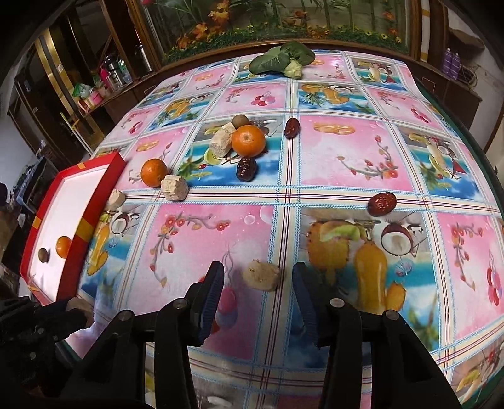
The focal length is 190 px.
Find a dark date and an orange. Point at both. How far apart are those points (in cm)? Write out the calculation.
Dark date: pixel (247, 165), depth ~ 18.2 cm
Orange: pixel (247, 139), depth ~ 18.5 cm
Difference in the image plane ~ 2.8 cm
Depth difference = 18.5 - 18.2 = 0.3 cm
Distance = sqrt(difference in the image plane**2 + depth difference**2) = sqrt(2.8**2 + 0.3**2) = 2.8 cm
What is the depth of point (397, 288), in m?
0.111
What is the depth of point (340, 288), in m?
0.122
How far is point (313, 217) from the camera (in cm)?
15.6
